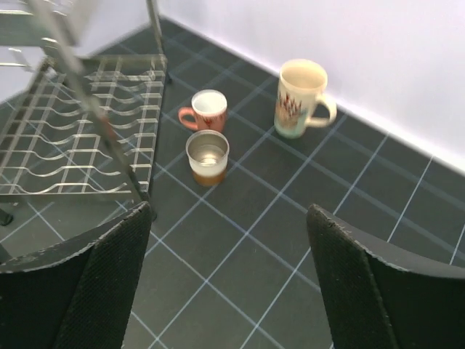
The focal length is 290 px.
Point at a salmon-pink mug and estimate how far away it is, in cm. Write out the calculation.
Location: (208, 108)
Opposite edges: (180, 108), (226, 111)
Span in pixels = sqrt((226 - 180)**2 + (111 - 108)**2) = 46 px
Real span ~ 9.6 cm
Depth = focal length * real span / span in pixels = 290 * 9.6 / 46 = 60.5 cm
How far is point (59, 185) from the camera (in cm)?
51.3
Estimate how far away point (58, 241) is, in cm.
49.5
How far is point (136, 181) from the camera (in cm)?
41.5
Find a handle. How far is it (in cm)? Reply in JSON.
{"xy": [323, 99], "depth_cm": 53.9}
